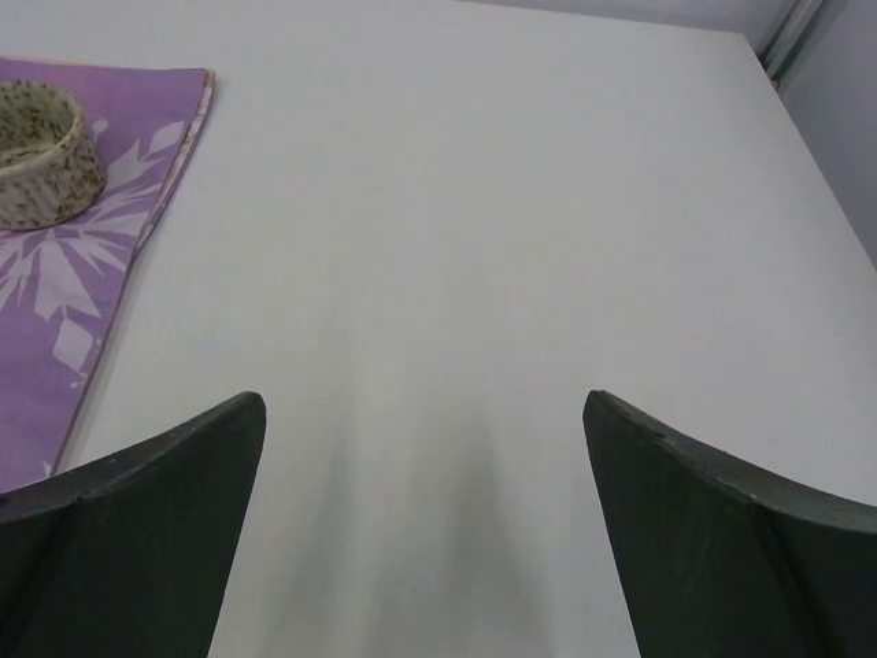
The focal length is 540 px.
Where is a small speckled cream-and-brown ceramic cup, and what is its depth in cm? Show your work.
Pixel: (52, 174)
Edge pixels: (52, 85), (52, 225)
Size in the image = 225 - 85 = 140 px
Actual size ~ 7.1 cm
Distance = focal length * actual size / size in the image = 540 * 7.1 / 140 = 27.4 cm
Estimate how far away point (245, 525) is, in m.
0.200
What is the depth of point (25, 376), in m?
0.219
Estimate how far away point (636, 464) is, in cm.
11.6
